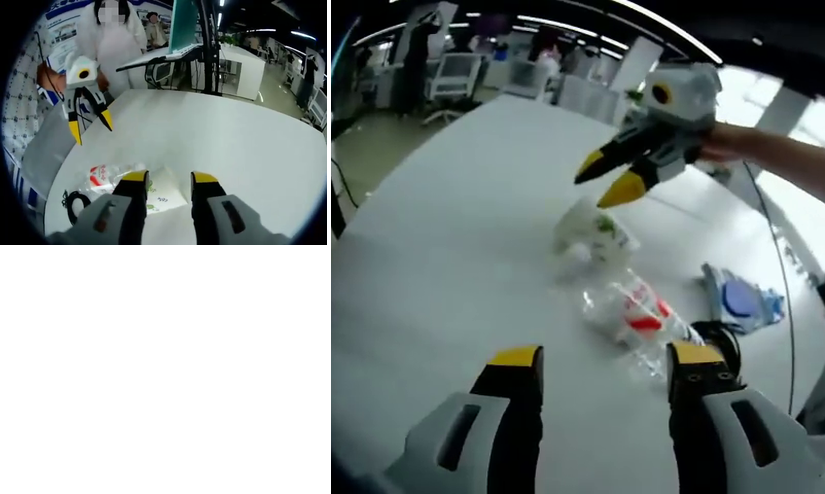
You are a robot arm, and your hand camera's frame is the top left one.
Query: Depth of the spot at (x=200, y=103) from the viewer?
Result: About 321 mm.
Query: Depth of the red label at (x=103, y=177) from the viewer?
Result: About 140 mm.
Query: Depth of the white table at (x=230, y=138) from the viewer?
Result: About 219 mm.
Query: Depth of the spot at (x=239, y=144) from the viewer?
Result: About 202 mm.
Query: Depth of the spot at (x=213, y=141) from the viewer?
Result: About 223 mm.
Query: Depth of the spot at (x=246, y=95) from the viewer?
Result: About 1396 mm.
